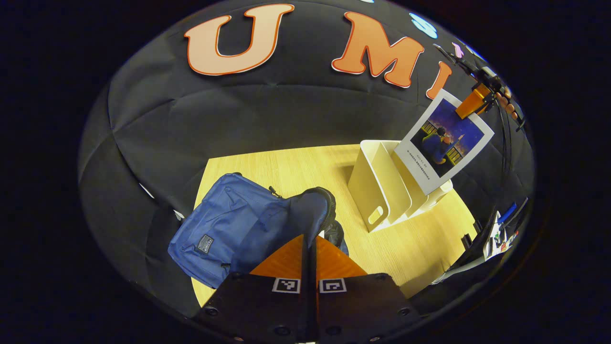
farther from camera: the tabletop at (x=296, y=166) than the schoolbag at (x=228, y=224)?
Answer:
yes
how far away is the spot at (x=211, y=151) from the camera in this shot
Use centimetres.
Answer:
57.0
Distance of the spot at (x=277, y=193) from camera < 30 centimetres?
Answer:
no
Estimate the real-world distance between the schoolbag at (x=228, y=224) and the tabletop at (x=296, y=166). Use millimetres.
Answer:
375
